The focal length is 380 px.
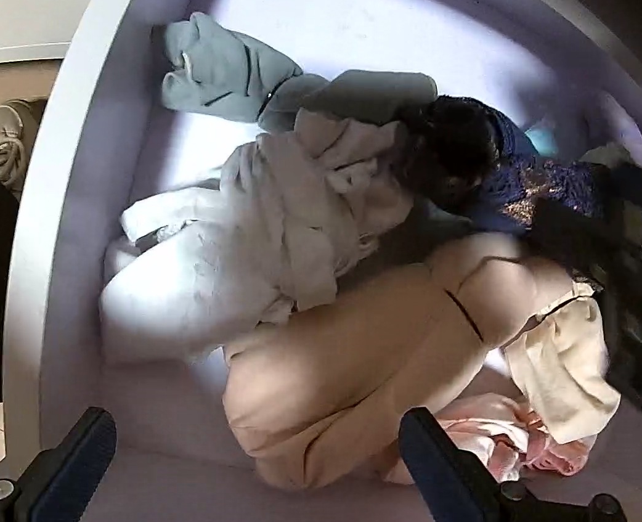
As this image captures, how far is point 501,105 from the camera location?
10.84 inches

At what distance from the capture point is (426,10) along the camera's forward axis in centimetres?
26.0

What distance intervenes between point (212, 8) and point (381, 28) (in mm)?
125

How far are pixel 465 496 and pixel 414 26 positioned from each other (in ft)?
1.01

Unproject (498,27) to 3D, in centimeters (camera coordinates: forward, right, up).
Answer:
(27.6, 17.3, 21.8)

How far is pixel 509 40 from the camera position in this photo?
0.28m

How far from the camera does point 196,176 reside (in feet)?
0.75

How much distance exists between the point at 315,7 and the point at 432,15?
10.1cm

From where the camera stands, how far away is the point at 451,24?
0.27 metres

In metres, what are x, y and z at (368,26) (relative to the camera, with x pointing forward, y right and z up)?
(0.248, 0.043, 0.177)

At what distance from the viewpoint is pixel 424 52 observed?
10.17 inches

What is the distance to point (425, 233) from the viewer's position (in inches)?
10.13

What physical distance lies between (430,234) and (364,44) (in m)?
0.15

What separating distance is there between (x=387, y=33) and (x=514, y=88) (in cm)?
12.4

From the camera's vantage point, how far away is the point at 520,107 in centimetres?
28.1

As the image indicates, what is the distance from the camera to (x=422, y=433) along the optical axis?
3.81 inches

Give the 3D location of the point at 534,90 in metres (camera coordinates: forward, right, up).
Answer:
(0.287, 0.203, 0.160)
